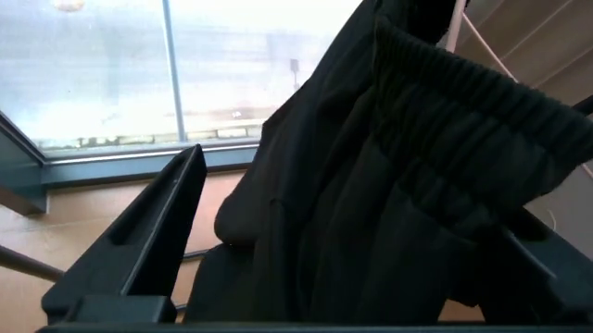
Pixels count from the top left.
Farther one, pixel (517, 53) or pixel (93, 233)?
pixel (93, 233)
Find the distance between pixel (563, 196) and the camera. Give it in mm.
1287 mm
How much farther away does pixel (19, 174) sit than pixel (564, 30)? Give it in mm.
267 mm
